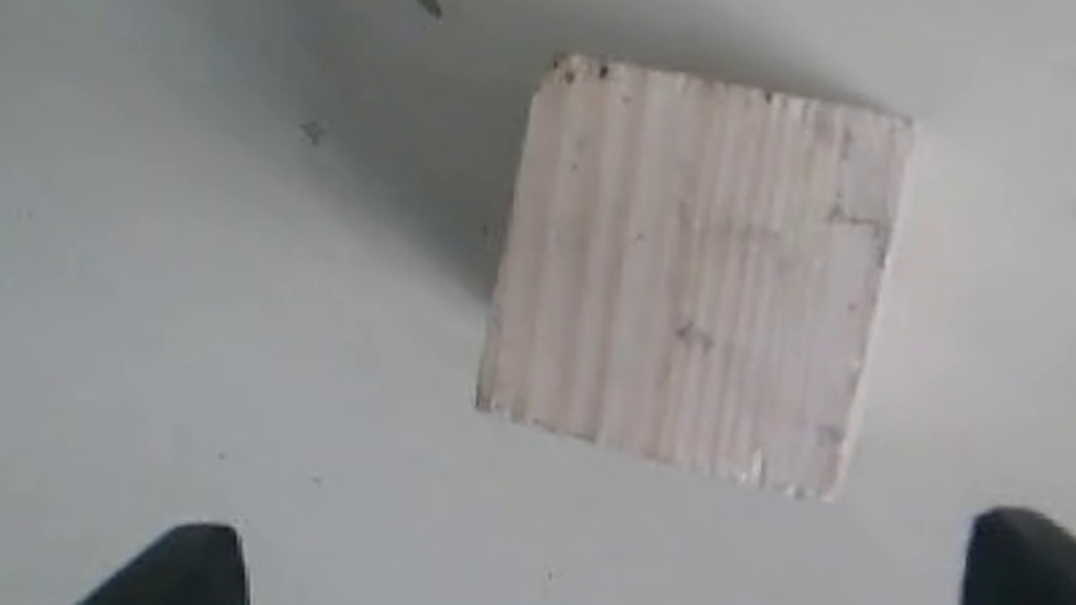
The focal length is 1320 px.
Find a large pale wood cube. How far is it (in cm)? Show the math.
Position in the image: (687, 299)
Endpoints: (658, 459), (727, 86)
Span in pixels = √((727 − 658)² + (459 − 86)²) = 379 px
Real span ≈ 4.9 cm
Depth = focal length × real span / span in pixels = 1320 × 4.9 / 379 = 17.1 cm
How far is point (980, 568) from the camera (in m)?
0.113
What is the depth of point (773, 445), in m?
0.169
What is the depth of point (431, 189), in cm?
23.5
